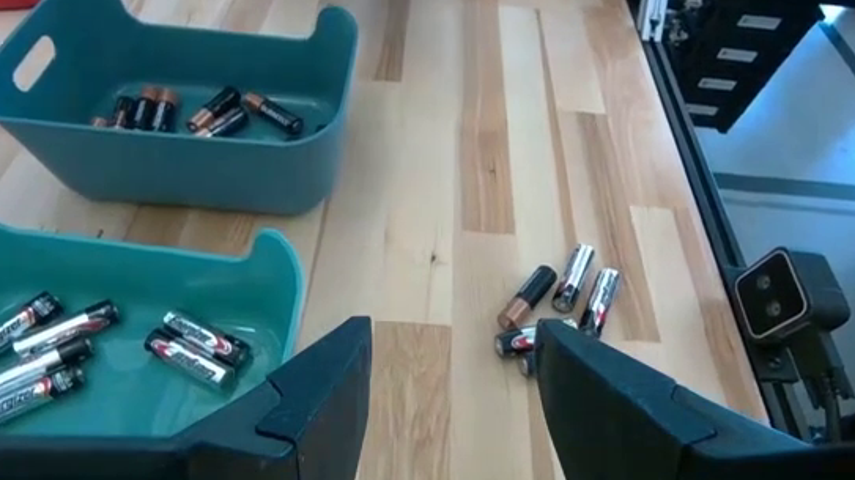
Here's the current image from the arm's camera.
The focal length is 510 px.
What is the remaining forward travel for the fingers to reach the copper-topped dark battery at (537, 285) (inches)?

7.7 in or so.

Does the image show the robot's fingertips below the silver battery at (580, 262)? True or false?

True.

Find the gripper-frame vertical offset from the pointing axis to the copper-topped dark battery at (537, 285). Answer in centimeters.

Move 6.9 cm down.

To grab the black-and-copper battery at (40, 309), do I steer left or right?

I'd say left.

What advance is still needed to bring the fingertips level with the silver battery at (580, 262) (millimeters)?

I'd say 212 mm.

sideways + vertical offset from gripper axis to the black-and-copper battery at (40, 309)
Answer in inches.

Move 8.6 in left and 2.7 in down.

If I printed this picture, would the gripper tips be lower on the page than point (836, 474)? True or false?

False.

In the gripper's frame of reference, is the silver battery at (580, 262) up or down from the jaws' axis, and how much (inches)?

It's 2.3 in down.

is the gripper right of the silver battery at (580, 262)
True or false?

False

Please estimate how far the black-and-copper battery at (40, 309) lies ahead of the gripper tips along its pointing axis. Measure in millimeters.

About 159 mm.

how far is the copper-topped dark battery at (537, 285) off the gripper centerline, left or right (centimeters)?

Maybe 6.7 cm right.

